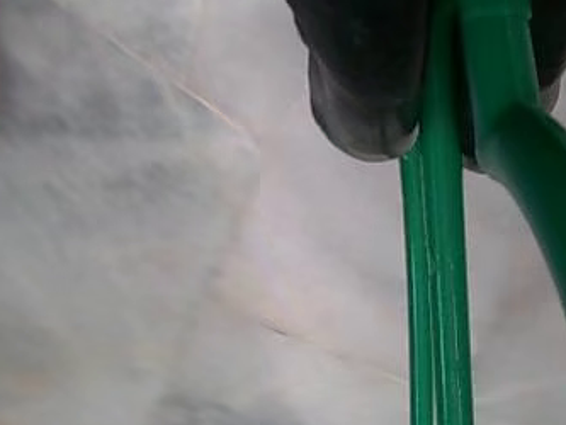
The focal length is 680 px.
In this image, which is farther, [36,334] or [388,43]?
[36,334]

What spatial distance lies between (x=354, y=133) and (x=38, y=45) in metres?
0.62

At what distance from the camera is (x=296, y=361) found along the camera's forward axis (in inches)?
25.89

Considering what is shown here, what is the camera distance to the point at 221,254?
647mm

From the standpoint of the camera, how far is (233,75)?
24.59 inches

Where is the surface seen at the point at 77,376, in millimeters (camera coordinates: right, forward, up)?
(-195, 677, -157)

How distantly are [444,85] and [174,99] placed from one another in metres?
0.58

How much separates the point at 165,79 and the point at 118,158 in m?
0.09

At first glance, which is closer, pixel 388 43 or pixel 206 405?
pixel 388 43

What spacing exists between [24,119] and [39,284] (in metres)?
0.15

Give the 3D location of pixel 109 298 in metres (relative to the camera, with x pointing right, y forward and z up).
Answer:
(-0.162, 0.663, -0.081)

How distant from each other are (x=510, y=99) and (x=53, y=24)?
64.6 centimetres

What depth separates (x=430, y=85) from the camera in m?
0.07

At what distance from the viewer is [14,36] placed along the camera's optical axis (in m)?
0.64

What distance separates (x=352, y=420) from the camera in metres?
0.67

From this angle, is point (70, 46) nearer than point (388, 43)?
No

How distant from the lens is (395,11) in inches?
2.52

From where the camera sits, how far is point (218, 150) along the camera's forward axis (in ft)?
2.07

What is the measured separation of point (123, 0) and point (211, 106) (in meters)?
0.12

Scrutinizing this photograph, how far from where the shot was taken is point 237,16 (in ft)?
2.02

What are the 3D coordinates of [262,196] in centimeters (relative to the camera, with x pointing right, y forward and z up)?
(-1.7, 63.5, 1.6)
